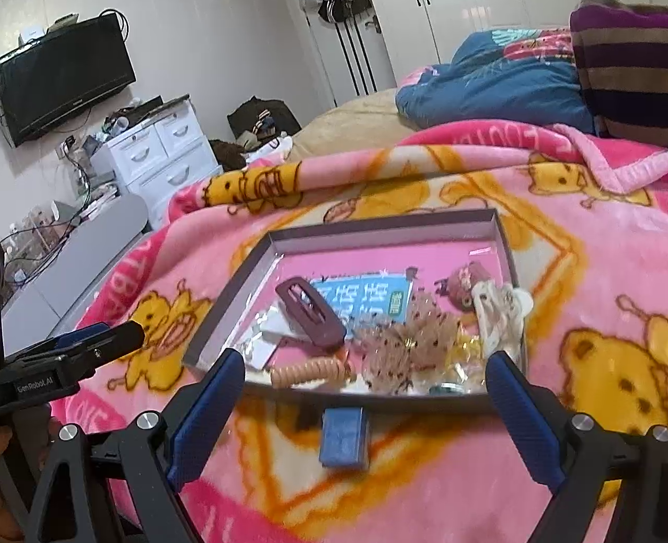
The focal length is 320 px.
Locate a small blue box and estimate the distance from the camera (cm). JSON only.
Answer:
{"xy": [344, 439], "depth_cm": 19.5}

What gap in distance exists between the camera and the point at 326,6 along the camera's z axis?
2321mm

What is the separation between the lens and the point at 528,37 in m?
0.427

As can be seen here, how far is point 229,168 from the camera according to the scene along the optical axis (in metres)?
1.614

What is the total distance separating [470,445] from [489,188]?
1.188ft

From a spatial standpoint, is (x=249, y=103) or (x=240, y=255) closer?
(x=240, y=255)

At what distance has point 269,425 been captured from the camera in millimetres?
249

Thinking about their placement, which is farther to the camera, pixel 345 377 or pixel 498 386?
pixel 345 377

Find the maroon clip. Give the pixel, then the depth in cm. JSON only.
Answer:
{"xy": [310, 316], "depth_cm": 29.4}

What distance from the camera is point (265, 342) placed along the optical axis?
1.031 ft

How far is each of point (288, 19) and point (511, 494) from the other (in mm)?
3660

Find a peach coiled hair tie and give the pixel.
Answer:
[310, 373]

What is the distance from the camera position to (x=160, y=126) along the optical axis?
126.2 centimetres

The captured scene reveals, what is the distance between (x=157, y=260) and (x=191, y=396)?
0.497m

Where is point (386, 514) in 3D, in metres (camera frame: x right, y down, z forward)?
(0.029, 0.160, 0.164)

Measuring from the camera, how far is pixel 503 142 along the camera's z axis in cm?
44.4

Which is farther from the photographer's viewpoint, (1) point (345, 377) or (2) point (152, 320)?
(2) point (152, 320)

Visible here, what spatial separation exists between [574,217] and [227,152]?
1653 millimetres

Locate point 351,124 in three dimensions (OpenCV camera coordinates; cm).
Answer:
(5.3, -51.8, 104.5)

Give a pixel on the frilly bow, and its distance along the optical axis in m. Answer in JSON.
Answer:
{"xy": [410, 347], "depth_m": 0.231}

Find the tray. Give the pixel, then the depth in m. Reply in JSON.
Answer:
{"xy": [242, 279], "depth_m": 0.390}

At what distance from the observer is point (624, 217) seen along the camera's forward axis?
10.61 inches
